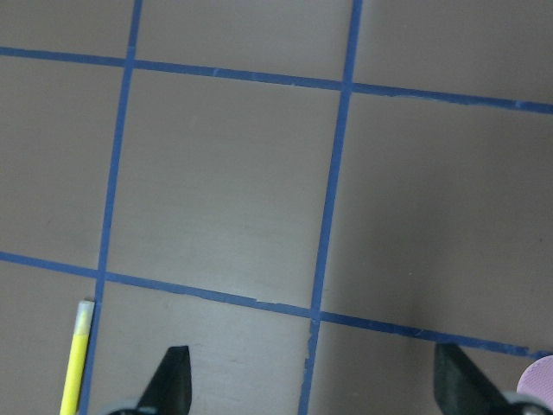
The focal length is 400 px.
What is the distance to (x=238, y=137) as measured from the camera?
1.407 feet

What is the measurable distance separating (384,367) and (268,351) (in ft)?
0.39

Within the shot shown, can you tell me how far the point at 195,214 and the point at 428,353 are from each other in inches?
10.95

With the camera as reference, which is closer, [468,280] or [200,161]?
[468,280]

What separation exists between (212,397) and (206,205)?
206 mm

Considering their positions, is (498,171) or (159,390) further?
(498,171)

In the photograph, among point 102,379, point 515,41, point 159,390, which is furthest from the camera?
point 102,379

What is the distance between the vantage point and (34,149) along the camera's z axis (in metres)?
0.46

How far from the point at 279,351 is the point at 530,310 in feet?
0.82

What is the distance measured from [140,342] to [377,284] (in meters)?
0.26

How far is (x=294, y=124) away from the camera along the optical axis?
42.1 cm

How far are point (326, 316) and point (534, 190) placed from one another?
0.783ft

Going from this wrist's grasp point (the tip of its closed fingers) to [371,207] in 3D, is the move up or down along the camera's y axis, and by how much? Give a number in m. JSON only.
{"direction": "up", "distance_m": 0.059}

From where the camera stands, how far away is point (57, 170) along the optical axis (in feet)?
1.50

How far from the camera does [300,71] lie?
1.381 ft

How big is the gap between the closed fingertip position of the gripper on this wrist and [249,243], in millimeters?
270

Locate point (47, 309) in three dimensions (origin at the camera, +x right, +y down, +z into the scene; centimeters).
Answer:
(-26.4, 11.4, 45.6)

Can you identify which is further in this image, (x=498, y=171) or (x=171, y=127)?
(x=171, y=127)

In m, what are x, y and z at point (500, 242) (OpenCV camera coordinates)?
(0.217, 0.033, 0.392)

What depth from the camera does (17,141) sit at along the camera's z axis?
46.4 cm

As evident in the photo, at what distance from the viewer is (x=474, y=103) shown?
1.304 feet

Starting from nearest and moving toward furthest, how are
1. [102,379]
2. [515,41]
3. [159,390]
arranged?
[159,390], [515,41], [102,379]

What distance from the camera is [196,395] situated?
1.416ft

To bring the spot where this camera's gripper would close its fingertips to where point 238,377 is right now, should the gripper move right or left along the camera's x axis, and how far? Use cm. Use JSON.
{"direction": "left", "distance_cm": 5.6}

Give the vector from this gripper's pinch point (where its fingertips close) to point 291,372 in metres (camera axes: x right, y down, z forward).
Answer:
(0.001, 0.113, 0.258)

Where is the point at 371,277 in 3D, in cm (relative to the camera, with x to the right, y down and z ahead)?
(9.5, 6.9, 40.8)

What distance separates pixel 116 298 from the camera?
445mm
